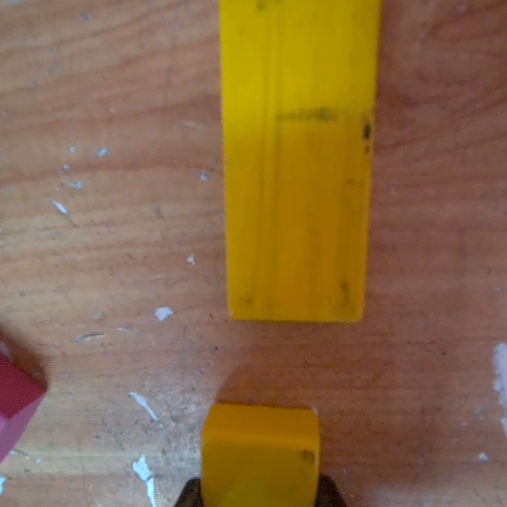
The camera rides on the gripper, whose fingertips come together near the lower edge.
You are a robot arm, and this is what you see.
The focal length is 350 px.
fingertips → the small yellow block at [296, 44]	99 mm.
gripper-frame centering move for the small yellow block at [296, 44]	6 mm to the right / 98 mm up.
